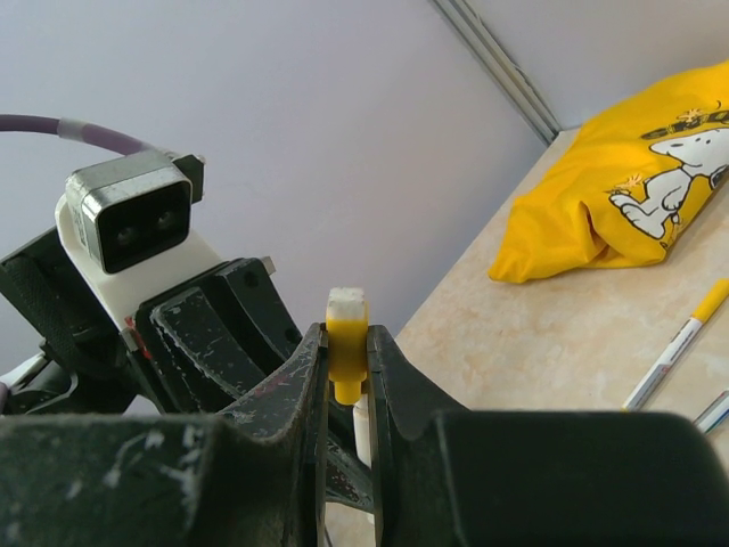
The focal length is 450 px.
The distance from the camera to the spot at pixel (x=568, y=155) is 58.7 centimetres.
The camera's distance to the spot at pixel (x=363, y=424) comes out to 16.9 centimetres.
Seen from the camera, the spot at pixel (x=426, y=373) lies at a depth of 59.7 centimetres.
Relative to the camera, the spot at pixel (x=22, y=360) sits at a depth of 61.6 centimetres.
Comparing the spot at pixel (x=96, y=405) and the spot at pixel (x=63, y=32), the smaller distance from the camera belongs to the spot at pixel (x=96, y=405).
From where the picture was taken, the spot at pixel (x=517, y=228) is about 57.8 centimetres away.
Between the spot at pixel (x=568, y=155) and the spot at pixel (x=517, y=228), the distance is 12.2 centimetres.
